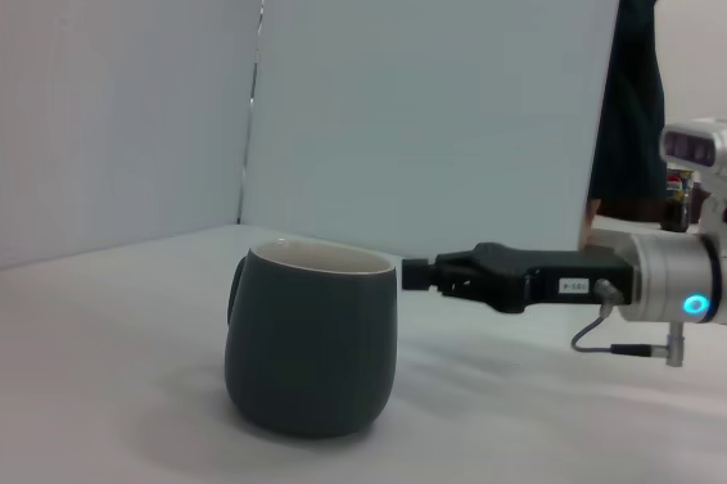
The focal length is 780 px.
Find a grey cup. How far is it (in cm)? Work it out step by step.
Location: (311, 307)
Edge pixels: (229, 334), (396, 345)
Apparent span = sqrt((396 - 229)^2 + (345 - 334)^2) = 167 px
Physical span ≈ 9.1 cm
Distance = focal length * physical span / apparent span = 780 * 9.1 / 167 = 42.5 cm
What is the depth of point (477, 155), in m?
0.896
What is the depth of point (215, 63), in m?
0.904
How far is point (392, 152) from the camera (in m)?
0.940
